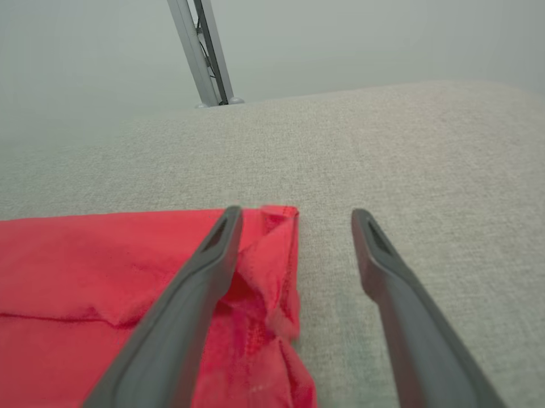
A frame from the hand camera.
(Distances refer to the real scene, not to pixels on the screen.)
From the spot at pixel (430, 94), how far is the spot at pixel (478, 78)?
about 489 millimeters

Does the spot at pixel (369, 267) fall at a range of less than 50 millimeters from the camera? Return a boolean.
false

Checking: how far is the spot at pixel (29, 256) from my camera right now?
about 182 millimeters

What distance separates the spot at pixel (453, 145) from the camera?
about 210 millimeters

